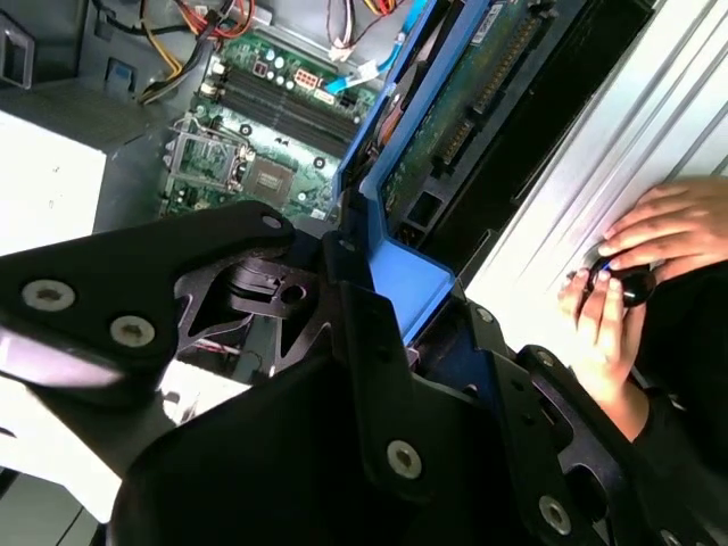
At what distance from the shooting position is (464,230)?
0.443ft

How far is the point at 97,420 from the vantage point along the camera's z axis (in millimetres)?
64

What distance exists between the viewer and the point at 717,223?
43.4 centimetres

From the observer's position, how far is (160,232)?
0.289 ft

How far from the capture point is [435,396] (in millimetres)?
90

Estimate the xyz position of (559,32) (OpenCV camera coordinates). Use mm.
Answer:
(48, -58, 108)

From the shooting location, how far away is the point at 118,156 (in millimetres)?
311

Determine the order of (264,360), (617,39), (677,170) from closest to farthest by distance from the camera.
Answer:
(617,39), (264,360), (677,170)

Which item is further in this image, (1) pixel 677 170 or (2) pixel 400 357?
(1) pixel 677 170

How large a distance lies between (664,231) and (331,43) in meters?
0.368

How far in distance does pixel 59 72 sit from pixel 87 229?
0.166 metres

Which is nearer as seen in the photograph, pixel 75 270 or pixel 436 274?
pixel 75 270

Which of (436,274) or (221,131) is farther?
(221,131)

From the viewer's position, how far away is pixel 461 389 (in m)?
0.109

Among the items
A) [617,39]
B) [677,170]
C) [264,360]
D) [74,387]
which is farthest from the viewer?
[677,170]

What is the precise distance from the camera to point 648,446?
53.3cm

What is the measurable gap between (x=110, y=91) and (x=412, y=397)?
435mm

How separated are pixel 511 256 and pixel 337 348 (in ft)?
1.498

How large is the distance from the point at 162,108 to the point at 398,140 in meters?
0.339

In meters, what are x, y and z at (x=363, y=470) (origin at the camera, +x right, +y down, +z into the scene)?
(0.000, 0.028, 0.063)

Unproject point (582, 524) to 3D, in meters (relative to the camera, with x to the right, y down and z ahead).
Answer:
(0.035, 0.041, 0.071)

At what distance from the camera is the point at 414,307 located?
0.440 feet
